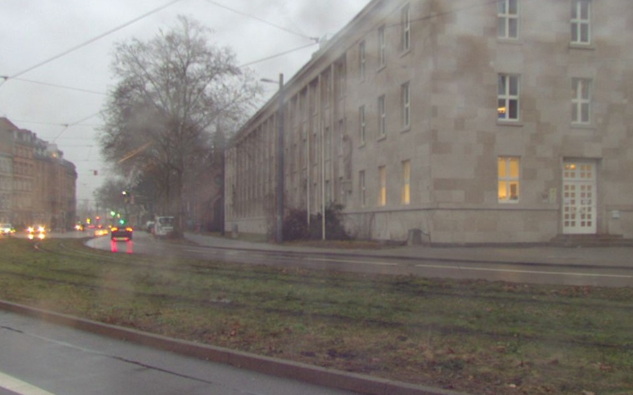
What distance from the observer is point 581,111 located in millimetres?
31234

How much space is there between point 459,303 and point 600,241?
20.4m

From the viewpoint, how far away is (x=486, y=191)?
29679 millimetres

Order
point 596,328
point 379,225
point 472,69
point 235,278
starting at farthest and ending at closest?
point 379,225 → point 472,69 → point 235,278 → point 596,328

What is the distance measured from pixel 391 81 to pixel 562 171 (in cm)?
899

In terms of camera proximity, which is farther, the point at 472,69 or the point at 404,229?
the point at 404,229

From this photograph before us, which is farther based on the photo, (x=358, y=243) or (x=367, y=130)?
(x=367, y=130)

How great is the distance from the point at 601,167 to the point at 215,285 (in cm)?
2247

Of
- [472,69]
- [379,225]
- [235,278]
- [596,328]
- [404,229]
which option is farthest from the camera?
[379,225]

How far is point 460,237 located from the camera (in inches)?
1154

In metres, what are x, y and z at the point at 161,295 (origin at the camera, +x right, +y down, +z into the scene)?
(-2.98, 1.83, 13.23)

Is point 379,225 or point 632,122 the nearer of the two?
point 632,122

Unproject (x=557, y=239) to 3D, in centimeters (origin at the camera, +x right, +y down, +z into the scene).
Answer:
(1055, 177, 3033)

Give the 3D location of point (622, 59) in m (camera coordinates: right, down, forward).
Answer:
(13.91, -6.08, 31.70)

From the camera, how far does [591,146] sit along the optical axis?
3107 cm

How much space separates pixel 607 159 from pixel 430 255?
11.2 meters

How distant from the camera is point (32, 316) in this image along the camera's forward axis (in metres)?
10.2

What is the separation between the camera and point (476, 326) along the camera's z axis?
28.9 ft

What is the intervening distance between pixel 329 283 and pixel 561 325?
7483mm

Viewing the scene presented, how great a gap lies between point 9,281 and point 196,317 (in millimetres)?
8393

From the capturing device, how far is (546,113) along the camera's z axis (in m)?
30.6

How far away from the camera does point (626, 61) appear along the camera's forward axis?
31712mm

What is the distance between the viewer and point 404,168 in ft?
107
